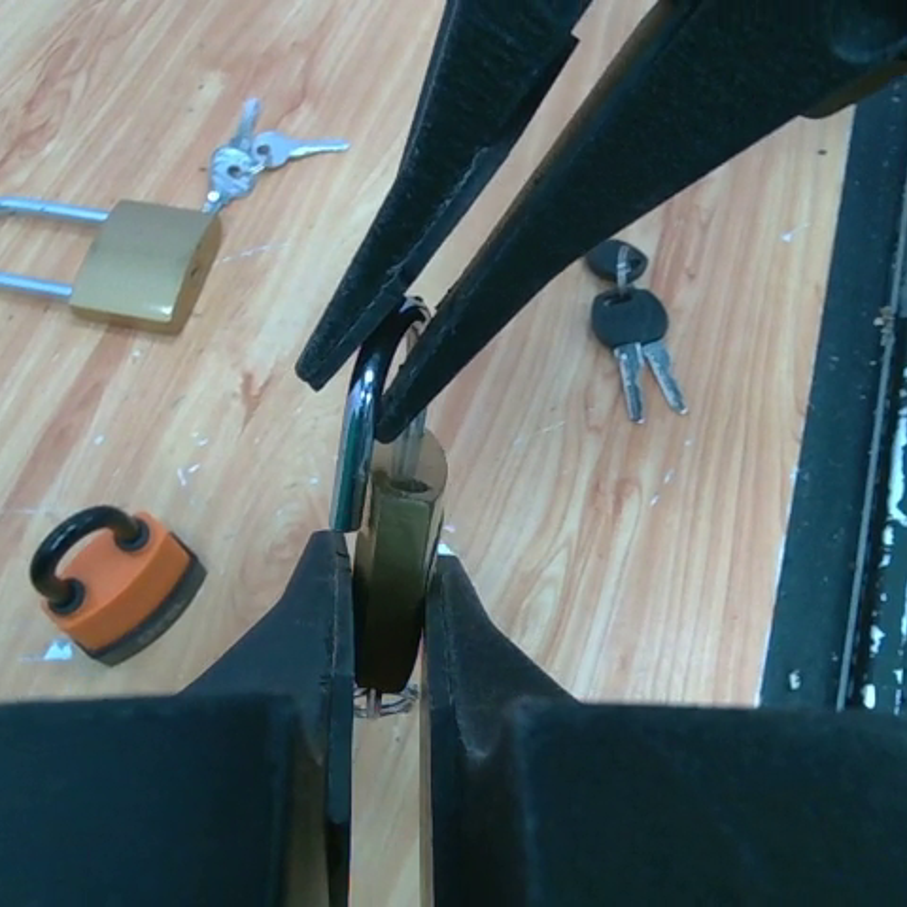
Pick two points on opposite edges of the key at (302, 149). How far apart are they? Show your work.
Physical size ≈ 4.4 cm
Endpoints: (252, 149), (348, 149)
Size in pixels = 348 - 252 = 96 px
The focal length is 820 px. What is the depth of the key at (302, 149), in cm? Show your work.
Distance from the camera = focal length × physical size / size in pixels = 820 × 4.4 / 96 = 37.6 cm
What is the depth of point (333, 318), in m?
0.107
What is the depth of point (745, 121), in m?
0.075
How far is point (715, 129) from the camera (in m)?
0.076
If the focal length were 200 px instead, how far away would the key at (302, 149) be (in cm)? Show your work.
Distance from the camera = focal length × physical size / size in pixels = 200 × 4.4 / 96 = 9.2 cm
